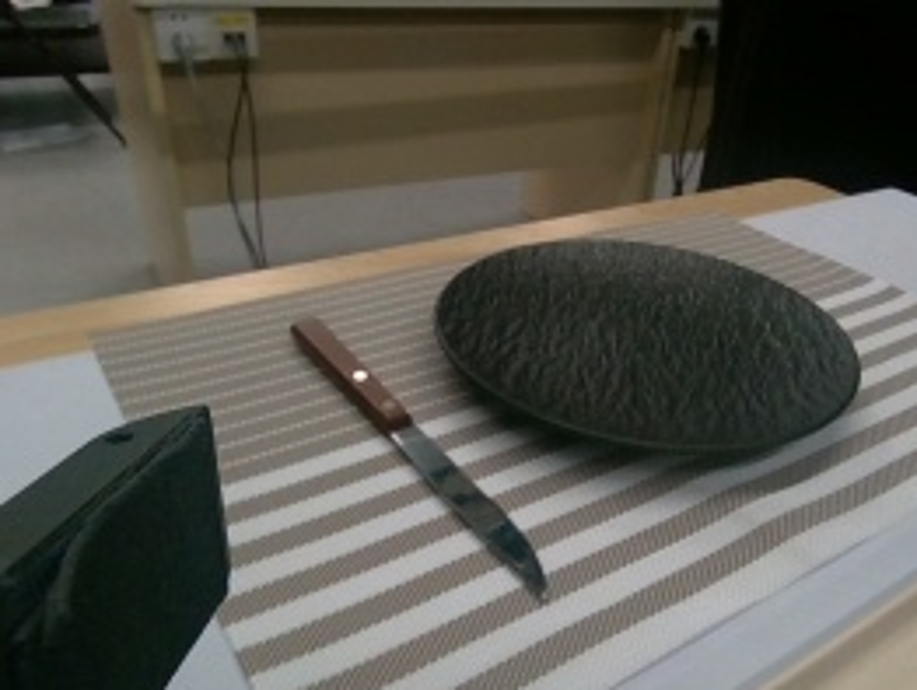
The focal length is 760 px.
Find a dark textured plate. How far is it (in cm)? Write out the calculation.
Location: (642, 341)
Edges: (437, 303), (856, 387)
Size in pixels = √((856 − 437)² + (387 − 303)²) = 427 px
True size ≈ 20.3 cm
Depth = focal length × true size ÷ size in pixels = 760 × 20.3 ÷ 427 = 36.1 cm
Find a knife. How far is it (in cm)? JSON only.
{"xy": [320, 345], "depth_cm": 36.7}
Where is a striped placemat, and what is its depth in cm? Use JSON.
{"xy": [414, 667], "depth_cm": 23.2}
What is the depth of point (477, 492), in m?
0.30
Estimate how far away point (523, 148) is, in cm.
189.3
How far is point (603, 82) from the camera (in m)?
1.88
